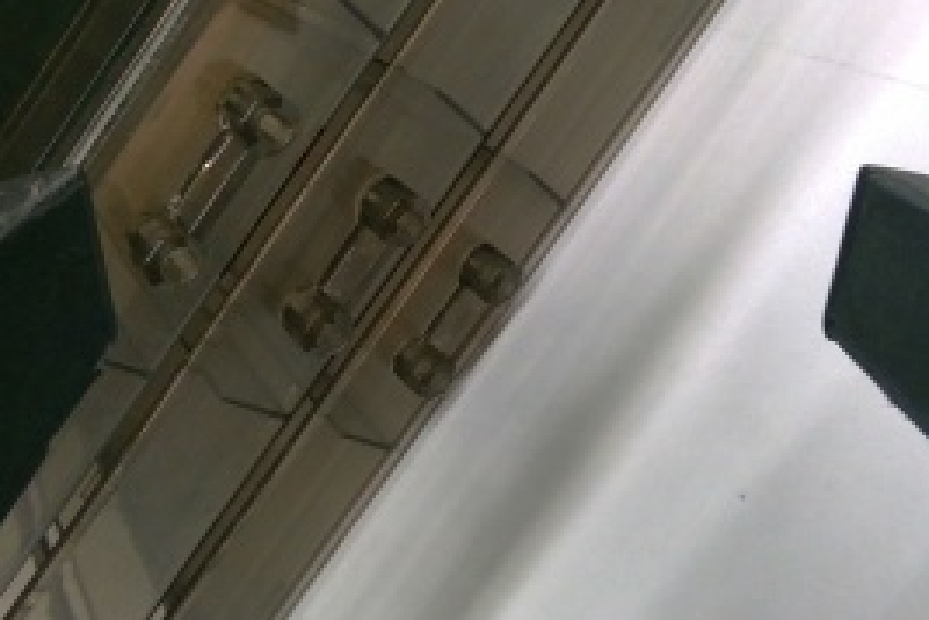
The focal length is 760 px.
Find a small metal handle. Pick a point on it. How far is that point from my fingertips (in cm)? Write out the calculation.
Where the fingertips would meet: at (465, 212), depth ≈ 10.8 cm
Small metal handle: at (321, 308), depth ≈ 14.0 cm
Forward = object depth − fingertip depth = 14.0 − 10.8 = 3.2 cm
Right of the fingertips ≈ -2.5 cm
Down from the fingertips ≈ 1.6 cm
Distance = √(forward² + right² + down²) = √(3.2² + (-2.5)² + 1.6²) = 4.4 cm
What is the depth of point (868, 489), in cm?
12.7
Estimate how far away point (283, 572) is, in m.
0.176
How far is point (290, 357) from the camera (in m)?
0.148
